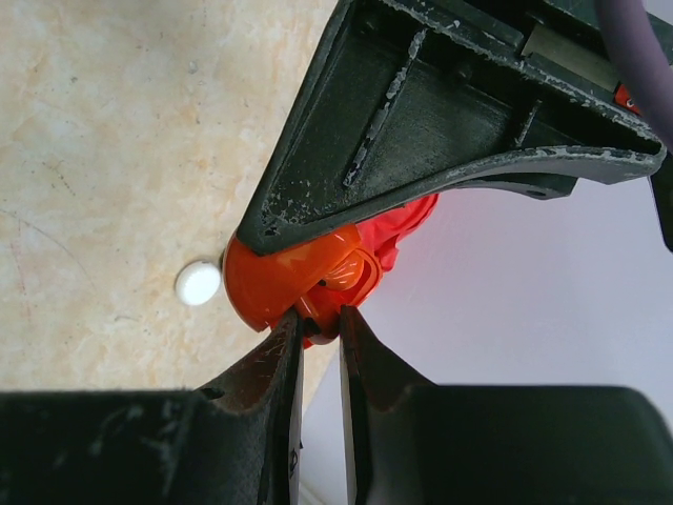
Give me the depth of pixel (289, 138). Answer in millimeters. Leave out the unit.
Answer:
121
From the viewpoint of this shot, is pixel (228, 289) under 300 mm away?
Answer:
yes
Estimate the real-world distance between the white case located at (197, 282) and the open case located at (276, 280). Answer in millimeters. Leave out the unit.
Answer:
312
What's the camera depth reading for the open case located at (276, 280)? Answer in millimeters. Leave out the unit.
Answer:
132
Which one is more in the foreground, the white case located at (197, 282) or pixel (243, 269)?
Answer:
pixel (243, 269)
